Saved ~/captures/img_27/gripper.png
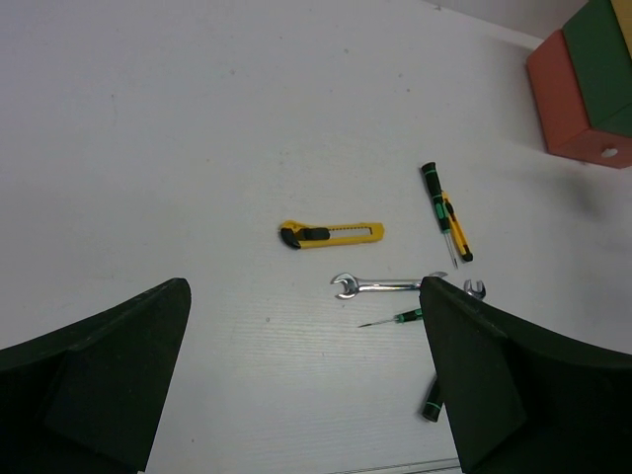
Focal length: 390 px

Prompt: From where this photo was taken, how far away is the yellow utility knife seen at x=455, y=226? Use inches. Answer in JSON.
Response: {"answer_in": 19.8}

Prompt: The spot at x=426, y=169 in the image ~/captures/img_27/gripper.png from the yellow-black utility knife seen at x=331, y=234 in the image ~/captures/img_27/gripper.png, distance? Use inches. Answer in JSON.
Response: {"answer_in": 6.8}

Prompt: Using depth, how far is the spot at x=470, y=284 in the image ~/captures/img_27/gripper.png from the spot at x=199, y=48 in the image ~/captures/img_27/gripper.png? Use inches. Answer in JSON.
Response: {"answer_in": 17.4}

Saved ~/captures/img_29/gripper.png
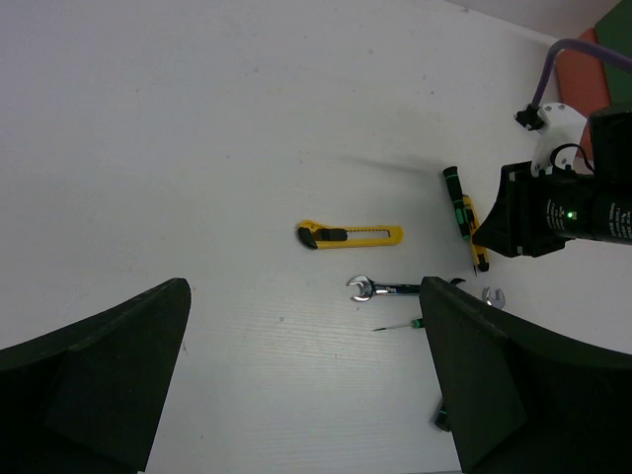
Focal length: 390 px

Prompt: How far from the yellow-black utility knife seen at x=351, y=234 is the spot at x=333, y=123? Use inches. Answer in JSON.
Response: {"answer_in": 5.7}

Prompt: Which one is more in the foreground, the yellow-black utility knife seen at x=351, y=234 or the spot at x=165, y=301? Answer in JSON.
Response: {"answer": "spot at x=165, y=301"}

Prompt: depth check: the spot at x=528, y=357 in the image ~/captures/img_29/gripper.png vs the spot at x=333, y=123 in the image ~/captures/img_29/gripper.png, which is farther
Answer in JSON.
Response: {"answer": "spot at x=333, y=123 in the image ~/captures/img_29/gripper.png"}

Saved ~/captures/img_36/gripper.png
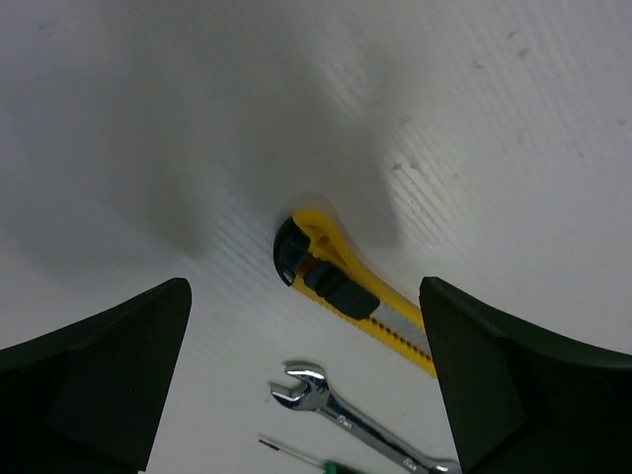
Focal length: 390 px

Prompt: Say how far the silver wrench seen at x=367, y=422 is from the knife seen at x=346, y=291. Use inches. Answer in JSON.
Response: {"answer_in": 3.9}

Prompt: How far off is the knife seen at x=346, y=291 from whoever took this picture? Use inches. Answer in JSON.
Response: {"answer_in": 6.5}

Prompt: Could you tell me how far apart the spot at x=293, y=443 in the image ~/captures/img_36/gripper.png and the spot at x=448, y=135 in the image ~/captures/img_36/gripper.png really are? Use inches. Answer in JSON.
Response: {"answer_in": 7.3}

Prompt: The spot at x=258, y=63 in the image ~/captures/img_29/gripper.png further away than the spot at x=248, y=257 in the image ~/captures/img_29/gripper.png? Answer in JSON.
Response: {"answer": true}

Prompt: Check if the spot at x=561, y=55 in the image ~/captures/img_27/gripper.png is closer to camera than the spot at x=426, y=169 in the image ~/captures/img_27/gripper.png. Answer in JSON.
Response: {"answer": false}

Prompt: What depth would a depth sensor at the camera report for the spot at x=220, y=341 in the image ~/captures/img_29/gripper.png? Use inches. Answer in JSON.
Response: {"answer_in": 14.3}

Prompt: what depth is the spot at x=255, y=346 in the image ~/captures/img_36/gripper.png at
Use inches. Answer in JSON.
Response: {"answer_in": 7.3}

